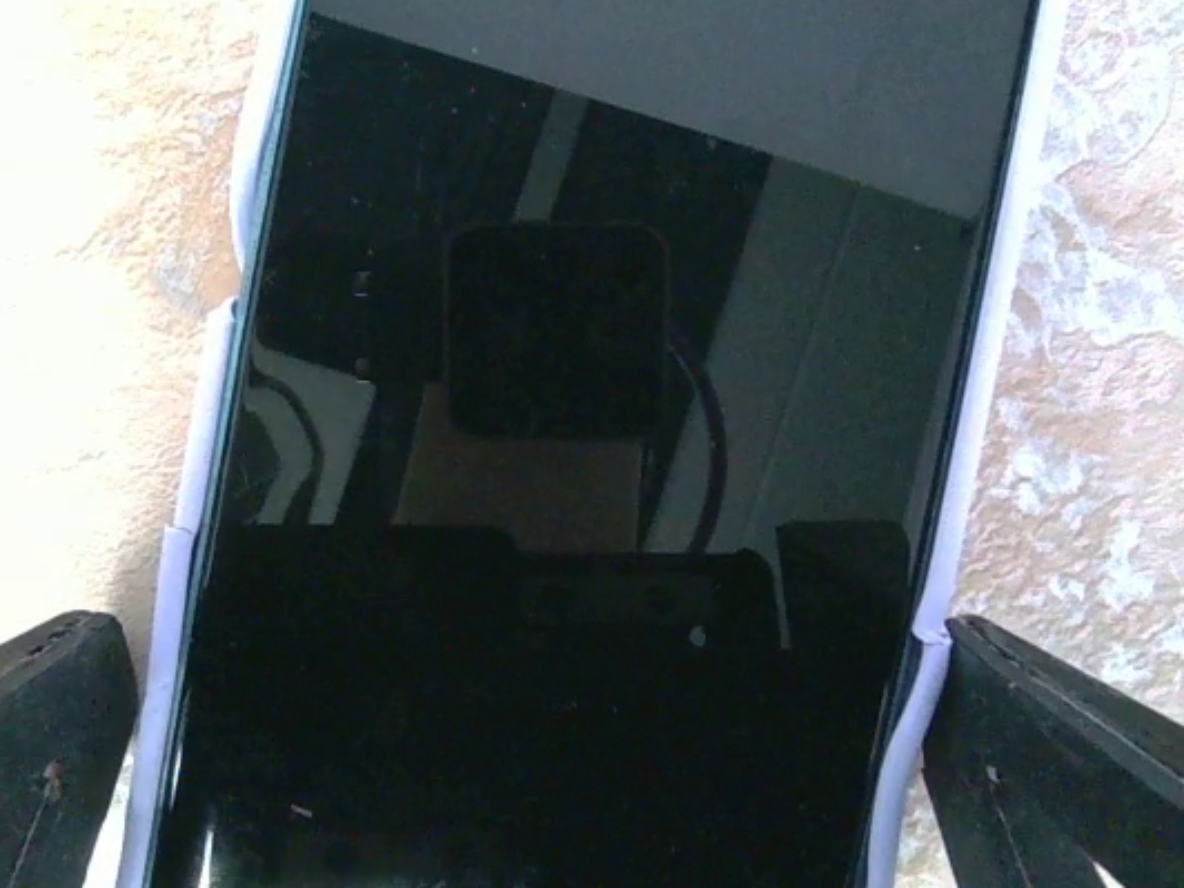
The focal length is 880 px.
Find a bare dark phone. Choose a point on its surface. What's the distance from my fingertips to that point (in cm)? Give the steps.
Where the fingertips would meet: pixel (520, 665), depth ≈ 9.6 cm
Bare dark phone: pixel (615, 279), depth ≈ 8.9 cm
Forward = object depth - fingertip depth = 8.9 - 9.6 = -0.7 cm
Right of the fingertips ≈ 1.0 cm
Down from the fingertips ≈ -4.2 cm
Distance = √(forward² + right² + down²) = √((-0.7)² + 1.0² + (-4.2)²) = 4.4 cm
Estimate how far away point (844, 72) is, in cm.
8.7
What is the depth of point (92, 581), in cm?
9.7
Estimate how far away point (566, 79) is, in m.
0.088
